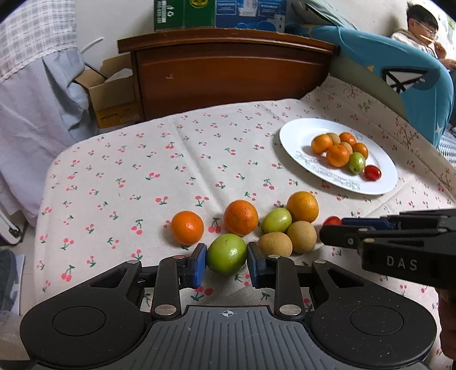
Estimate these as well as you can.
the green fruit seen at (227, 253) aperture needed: 2.6 cm.
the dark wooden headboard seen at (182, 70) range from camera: 36.0 cm.
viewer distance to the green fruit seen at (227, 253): 13.5 cm.
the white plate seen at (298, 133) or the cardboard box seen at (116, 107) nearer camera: The white plate.
